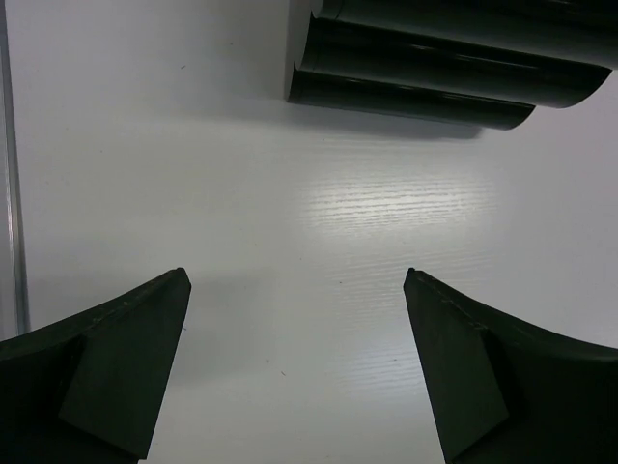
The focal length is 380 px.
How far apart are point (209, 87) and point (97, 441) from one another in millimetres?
266

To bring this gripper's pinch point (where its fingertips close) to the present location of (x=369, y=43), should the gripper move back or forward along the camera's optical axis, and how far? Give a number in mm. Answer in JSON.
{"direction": "forward", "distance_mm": 58}

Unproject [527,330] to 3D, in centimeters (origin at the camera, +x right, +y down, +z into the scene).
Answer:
(5.0, 2.3, 8.7)

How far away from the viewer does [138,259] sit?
0.940 ft

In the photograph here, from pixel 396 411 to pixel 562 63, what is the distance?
286 millimetres

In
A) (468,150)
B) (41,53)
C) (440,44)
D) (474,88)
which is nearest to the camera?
(440,44)

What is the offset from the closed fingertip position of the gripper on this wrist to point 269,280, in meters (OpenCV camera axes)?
(-0.028, 0.020, 0.156)

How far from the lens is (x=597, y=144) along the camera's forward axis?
0.362 meters

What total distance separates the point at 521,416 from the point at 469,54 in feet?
0.687

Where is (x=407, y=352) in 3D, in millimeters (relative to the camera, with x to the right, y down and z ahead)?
(82, 104, 326)

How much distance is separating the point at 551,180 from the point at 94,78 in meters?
0.401

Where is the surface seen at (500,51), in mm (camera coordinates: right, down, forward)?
(110, -106, 220)

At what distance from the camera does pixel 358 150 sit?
1.043ft

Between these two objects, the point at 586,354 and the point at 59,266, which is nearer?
the point at 586,354

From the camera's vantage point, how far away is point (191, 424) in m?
0.293

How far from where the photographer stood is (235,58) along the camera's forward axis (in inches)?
11.80

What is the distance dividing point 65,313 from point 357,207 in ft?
0.783

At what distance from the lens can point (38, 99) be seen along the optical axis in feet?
0.898

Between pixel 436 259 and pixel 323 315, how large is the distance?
0.112 m

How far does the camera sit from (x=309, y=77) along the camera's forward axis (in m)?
0.254

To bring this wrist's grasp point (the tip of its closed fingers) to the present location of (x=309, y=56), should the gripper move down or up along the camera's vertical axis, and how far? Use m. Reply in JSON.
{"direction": "up", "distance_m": 0.117}

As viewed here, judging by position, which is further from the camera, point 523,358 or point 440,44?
point 440,44

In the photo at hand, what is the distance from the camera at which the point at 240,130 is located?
0.987 ft

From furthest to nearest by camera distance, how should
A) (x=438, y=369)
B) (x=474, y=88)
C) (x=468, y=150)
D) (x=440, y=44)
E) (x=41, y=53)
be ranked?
(x=468, y=150), (x=41, y=53), (x=474, y=88), (x=440, y=44), (x=438, y=369)

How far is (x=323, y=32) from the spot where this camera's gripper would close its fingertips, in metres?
0.136

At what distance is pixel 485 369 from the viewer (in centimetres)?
8.5

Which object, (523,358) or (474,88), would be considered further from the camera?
(474,88)
